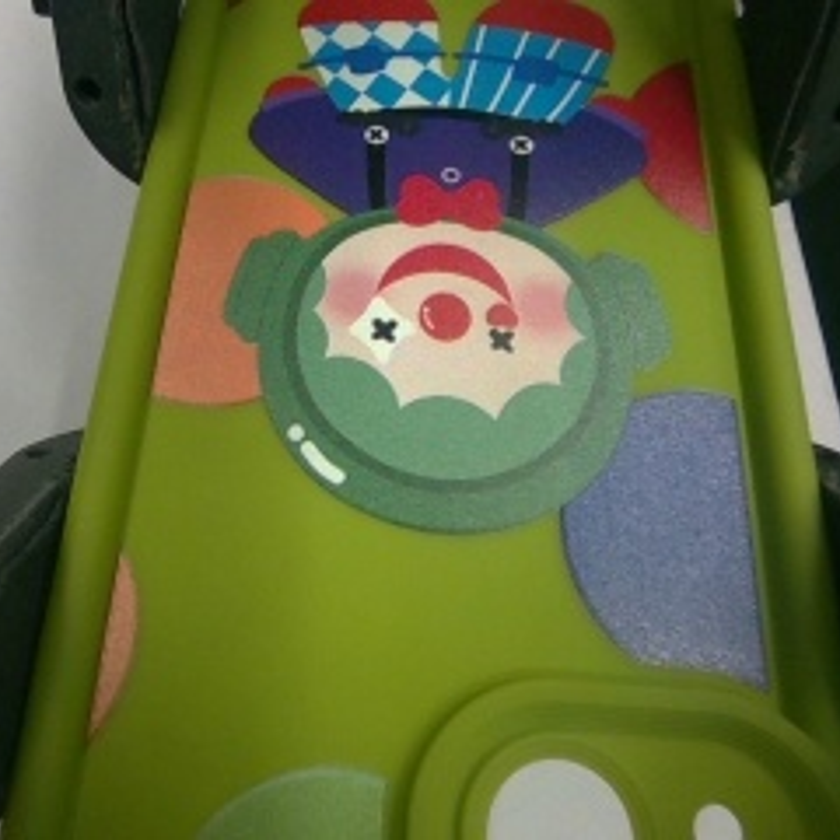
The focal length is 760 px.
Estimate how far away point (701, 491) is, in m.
0.073
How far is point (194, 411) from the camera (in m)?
0.077
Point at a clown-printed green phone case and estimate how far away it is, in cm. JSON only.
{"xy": [446, 603], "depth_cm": 6.9}
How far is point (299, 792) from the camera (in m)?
0.062
